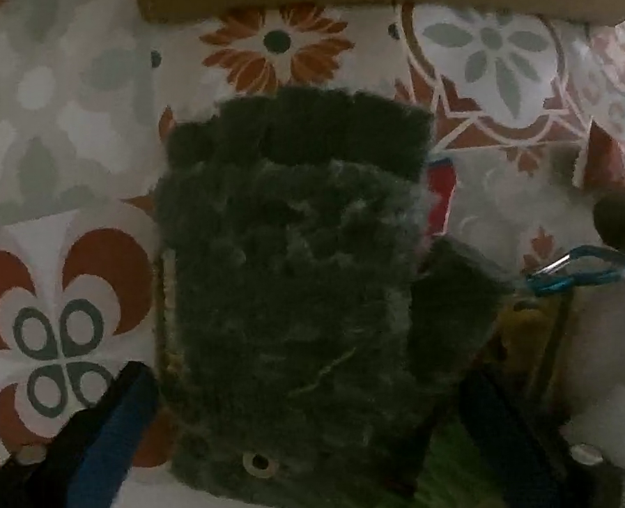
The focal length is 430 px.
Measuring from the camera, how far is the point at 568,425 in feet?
0.286

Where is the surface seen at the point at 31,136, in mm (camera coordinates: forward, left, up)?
(126, 101, 42)

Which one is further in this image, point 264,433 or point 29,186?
point 29,186

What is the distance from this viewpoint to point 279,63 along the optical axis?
0.141 m

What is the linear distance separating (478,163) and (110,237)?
0.442 ft

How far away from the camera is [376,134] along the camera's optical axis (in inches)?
4.09

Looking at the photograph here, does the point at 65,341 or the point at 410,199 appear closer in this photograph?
the point at 410,199

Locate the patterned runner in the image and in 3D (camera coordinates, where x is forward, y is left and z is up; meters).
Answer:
(35, 141), at (0.127, 0.099, 0.040)

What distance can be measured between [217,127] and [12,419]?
0.129 m

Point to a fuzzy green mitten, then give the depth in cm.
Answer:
(299, 295), 9.7 cm

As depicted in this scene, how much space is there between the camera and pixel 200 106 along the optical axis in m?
0.137

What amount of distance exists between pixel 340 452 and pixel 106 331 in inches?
3.30

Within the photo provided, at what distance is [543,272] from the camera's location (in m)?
0.153

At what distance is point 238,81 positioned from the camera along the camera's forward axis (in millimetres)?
139

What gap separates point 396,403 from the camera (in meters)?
0.099

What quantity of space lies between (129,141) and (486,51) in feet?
0.475

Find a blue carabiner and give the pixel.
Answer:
(582, 270)

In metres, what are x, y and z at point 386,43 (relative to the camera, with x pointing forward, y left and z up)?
(0.147, -0.028, 0.080)

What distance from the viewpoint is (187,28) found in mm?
136

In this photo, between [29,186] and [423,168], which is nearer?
[423,168]
